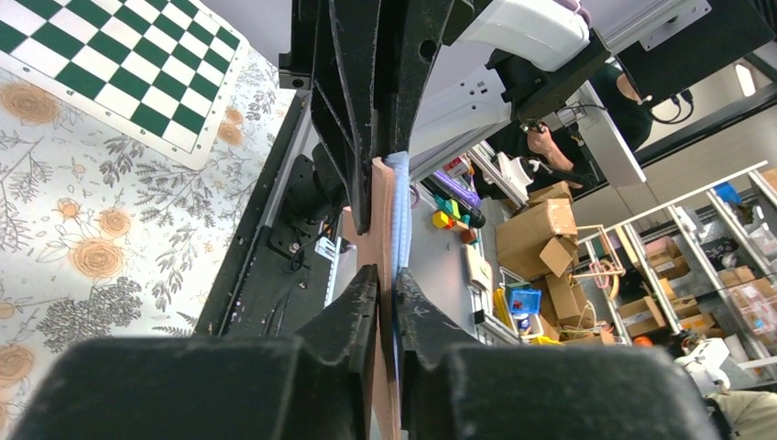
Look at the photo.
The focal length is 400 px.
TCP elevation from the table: 320 mm.
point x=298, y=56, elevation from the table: 309 mm.
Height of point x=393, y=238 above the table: 343 mm.
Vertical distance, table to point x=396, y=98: 347 mm.
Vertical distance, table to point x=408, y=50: 362 mm.
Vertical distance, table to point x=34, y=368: 0 mm.
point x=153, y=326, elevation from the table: 0 mm.
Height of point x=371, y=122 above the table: 335 mm.
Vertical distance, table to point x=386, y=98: 343 mm.
